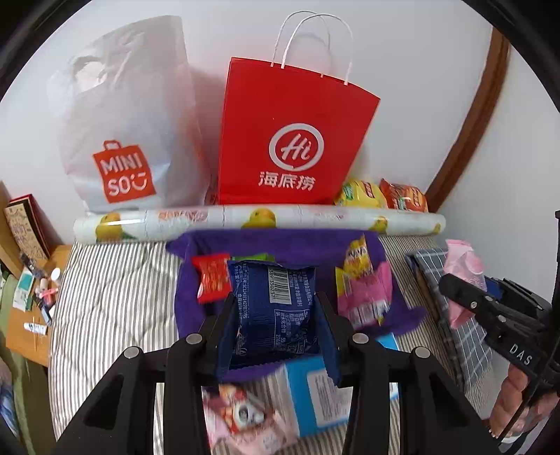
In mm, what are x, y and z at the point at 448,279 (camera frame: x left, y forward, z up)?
(-135, 127, -29)

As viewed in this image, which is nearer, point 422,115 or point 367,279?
point 367,279

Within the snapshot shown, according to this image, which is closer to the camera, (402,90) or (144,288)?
(144,288)

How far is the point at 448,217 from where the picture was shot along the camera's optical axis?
0.577 metres

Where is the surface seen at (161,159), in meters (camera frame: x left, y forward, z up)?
(0.152, 0.241, 0.111)

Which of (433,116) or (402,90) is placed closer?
(402,90)

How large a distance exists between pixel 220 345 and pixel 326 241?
328mm

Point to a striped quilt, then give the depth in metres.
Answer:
[115,297], 0.245 metres

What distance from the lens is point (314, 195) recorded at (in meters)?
0.389

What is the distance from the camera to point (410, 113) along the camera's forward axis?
38.8 cm

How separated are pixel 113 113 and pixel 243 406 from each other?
351mm

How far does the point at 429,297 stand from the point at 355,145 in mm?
337

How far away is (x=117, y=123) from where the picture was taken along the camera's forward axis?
17.5 centimetres

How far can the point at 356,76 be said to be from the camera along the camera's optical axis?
314 millimetres

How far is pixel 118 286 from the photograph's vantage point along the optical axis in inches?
10.18

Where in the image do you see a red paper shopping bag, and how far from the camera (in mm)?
[291, 139], 289 mm

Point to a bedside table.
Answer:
[26, 336]

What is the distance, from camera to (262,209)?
330 mm

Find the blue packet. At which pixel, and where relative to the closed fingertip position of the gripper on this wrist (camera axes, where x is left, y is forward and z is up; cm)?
(276, 308), offset (0.0, -2.4, 0.2)

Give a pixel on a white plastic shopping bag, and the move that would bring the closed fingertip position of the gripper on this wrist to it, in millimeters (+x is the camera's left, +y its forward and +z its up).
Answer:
[129, 115], offset (171, 43, 183)

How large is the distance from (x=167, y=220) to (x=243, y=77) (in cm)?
22.5

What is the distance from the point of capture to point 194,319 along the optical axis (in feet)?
0.745
